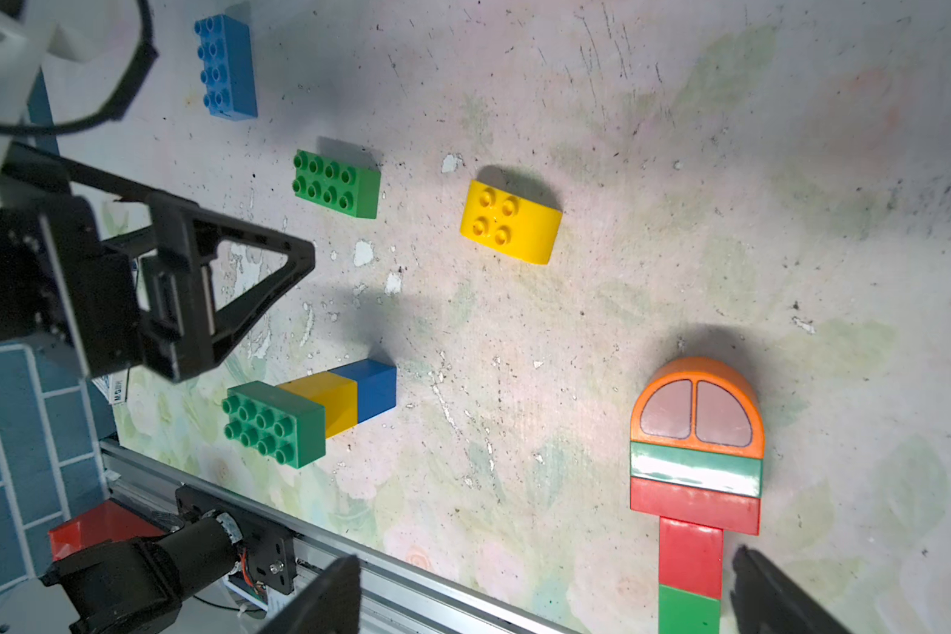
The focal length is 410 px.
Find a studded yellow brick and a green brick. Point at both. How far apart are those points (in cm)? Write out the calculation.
Studded yellow brick: pixel (509, 222), depth ≈ 24.0 cm
Green brick: pixel (331, 184), depth ≈ 29.4 cm
Difference across the image ≈ 13.7 cm
Depth difference = 29.4 − 24.0 = 5.4 cm
Total distance = √(difference across the image² + depth difference²) = √(13.7² + 5.4²) = 14.7 cm
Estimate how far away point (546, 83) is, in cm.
23.8
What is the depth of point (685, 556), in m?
0.21
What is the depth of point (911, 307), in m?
0.18
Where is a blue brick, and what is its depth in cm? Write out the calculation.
Position in the image: (225, 42)
Edges: (202, 70), (251, 64)
Apparent span = √((251 − 202)² + (70 − 64)²) = 49 px
Actual span ≈ 3.8 cm
Depth = focal length × actual span / apparent span = 410 × 3.8 / 49 = 31.8 cm
